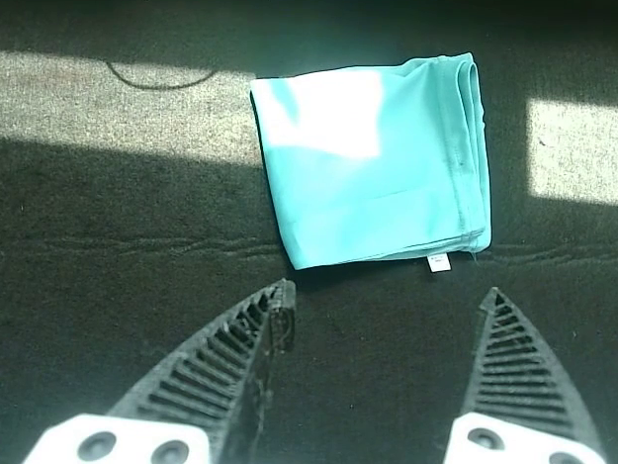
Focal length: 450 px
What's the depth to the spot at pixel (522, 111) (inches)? 14.7
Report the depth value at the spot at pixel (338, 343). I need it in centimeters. 32.6
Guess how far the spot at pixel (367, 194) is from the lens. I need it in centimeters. 31.8
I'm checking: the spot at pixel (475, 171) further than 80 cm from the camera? No
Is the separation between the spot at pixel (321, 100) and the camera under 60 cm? Yes
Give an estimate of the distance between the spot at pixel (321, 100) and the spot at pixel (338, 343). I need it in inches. 6.9
